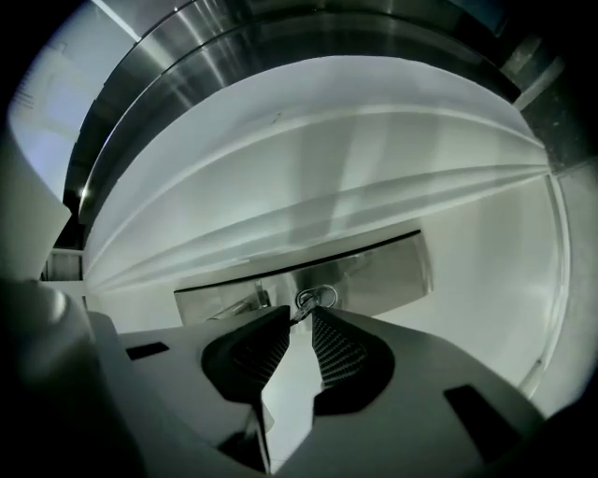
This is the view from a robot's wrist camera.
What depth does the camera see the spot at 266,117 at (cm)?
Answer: 10.5 centimetres
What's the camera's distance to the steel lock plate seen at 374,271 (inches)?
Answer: 4.9 inches
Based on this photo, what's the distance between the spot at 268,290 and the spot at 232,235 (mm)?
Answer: 64 millimetres
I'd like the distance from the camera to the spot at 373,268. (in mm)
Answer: 124 millimetres
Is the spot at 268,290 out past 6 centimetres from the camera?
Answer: yep
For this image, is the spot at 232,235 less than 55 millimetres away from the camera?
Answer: nope
